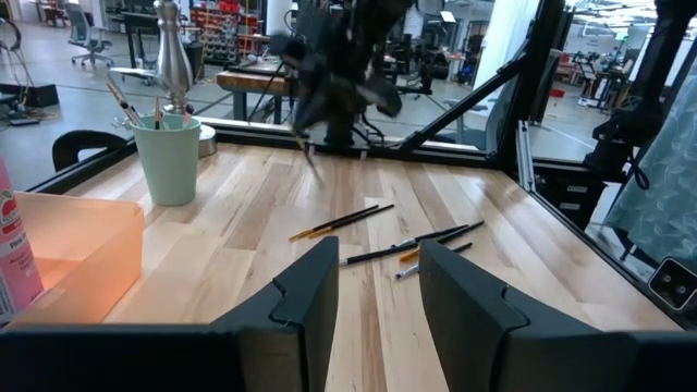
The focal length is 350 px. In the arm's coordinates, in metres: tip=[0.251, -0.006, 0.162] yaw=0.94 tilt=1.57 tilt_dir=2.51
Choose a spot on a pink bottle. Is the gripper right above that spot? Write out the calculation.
Pink bottle: pixel (20, 279)
Where the gripper would land: below the picture
Gap right in the picture: about -0.247 m
Gap up in the picture: about 0.126 m
Picture right, in the arm's axes = (cos(yaw), sin(yaw)) = (cos(0.94), sin(0.94)) = (0.590, 0.808)
Picture up, in the arm's axes = (-sin(yaw), cos(yaw)) = (-0.808, 0.590)
Move = gap right * picture right + gap up * picture up = -0.247 * (0.590, 0.808) + 0.126 * (-0.808, 0.590) = (-0.248, -0.125) m
New position = tip + move = (0.251, -0.006) + (-0.248, -0.125) = (0.003, -0.131) m
Length of the move = sqrt((-0.248)^2 + (-0.125)^2) = 0.278 m
Lined up (within 0.02 m)? 0.278 >= 0.02, so no
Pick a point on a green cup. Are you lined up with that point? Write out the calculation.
Green cup: pixel (168, 146)
Where the gripper would land: below the picture
Gap right in the picture: about -0.234 m
Gap up in the picture: about 0.333 m
Picture right, in the arm's axes = (cos(yaw), sin(yaw)) = (cos(0.94), sin(0.94)) = (0.590, 0.808)
Picture up, in the arm's axes = (-sin(yaw), cos(yaw)) = (-0.808, 0.590)
Move = gap right * picture right + gap up * picture up = -0.234 * (0.590, 0.808) + 0.333 * (-0.808, 0.590) = (-0.407, 0.007) m
New position = tip + move = (0.251, -0.006) + (-0.407, 0.007) = (-0.156, 0.001) m
Length of the move = sqrt((-0.407)^2 + 0.007^2) = 0.407 m
Lined up (within 0.02 m)? 0.407 >= 0.02, so no
